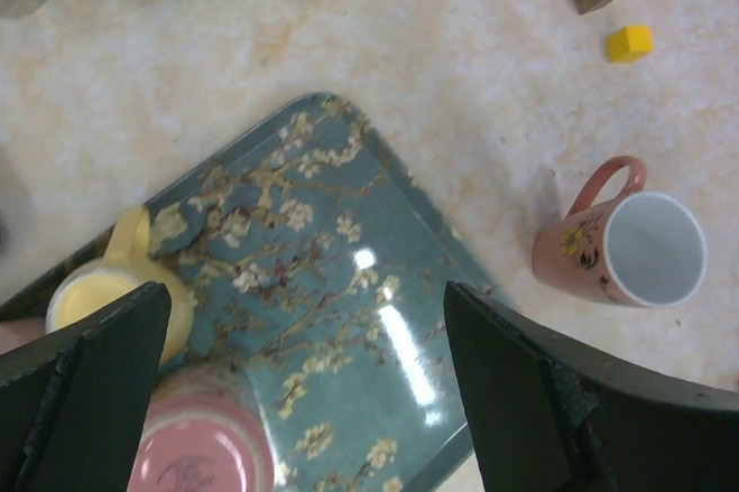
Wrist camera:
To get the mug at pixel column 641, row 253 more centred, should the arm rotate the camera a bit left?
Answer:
No
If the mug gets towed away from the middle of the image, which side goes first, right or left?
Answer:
Right
